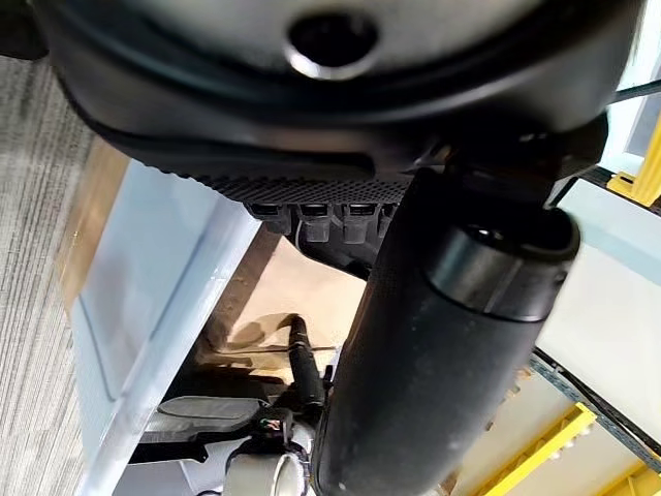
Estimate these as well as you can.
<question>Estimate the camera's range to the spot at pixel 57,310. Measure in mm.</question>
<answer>Roughly 612 mm.</answer>
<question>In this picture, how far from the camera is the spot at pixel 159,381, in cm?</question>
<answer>That's 23.8 cm.</answer>
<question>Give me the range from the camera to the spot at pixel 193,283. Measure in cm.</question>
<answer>It's about 21.2 cm away.</answer>
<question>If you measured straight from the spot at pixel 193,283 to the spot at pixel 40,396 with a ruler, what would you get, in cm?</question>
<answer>That's roughly 81.2 cm.</answer>
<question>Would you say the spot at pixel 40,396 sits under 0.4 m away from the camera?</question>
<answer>no</answer>
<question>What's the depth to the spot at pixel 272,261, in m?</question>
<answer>Looks like 0.320 m.</answer>
